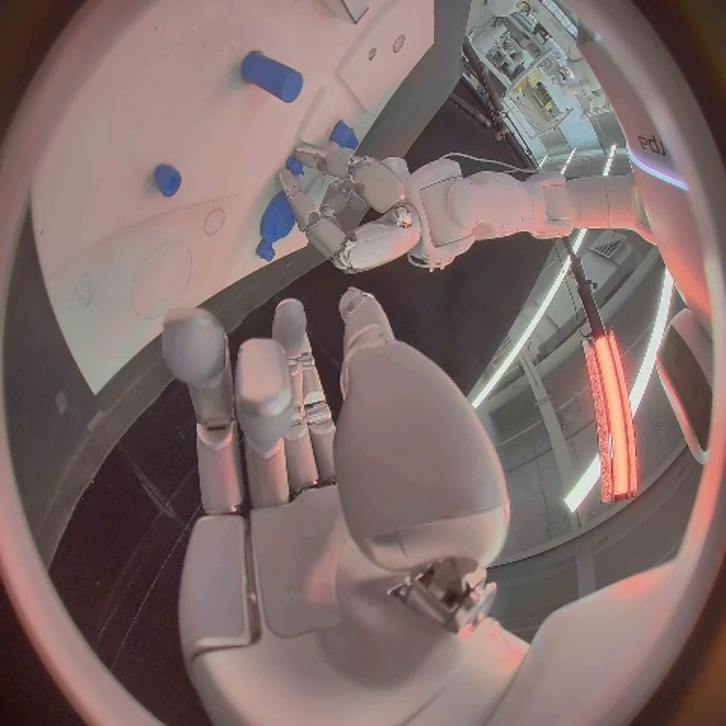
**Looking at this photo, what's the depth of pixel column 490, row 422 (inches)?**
112.6 inches

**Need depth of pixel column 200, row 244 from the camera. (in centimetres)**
14.7 centimetres

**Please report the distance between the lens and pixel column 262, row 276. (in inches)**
12.9 inches

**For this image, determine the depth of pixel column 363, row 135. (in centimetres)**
25.2 centimetres

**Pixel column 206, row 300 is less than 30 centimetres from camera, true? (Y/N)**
Y

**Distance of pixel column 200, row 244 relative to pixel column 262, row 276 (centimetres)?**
18.4 centimetres

